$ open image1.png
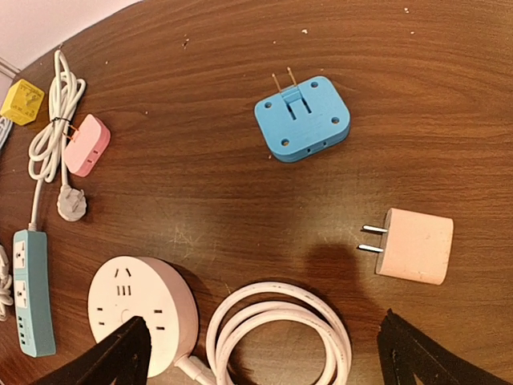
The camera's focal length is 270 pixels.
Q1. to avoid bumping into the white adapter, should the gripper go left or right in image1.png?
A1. right

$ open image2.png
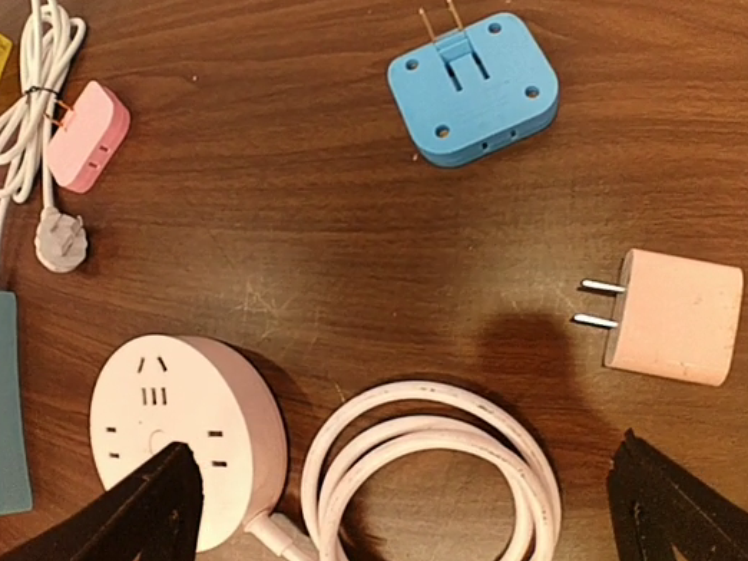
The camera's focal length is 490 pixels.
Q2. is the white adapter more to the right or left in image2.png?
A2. left

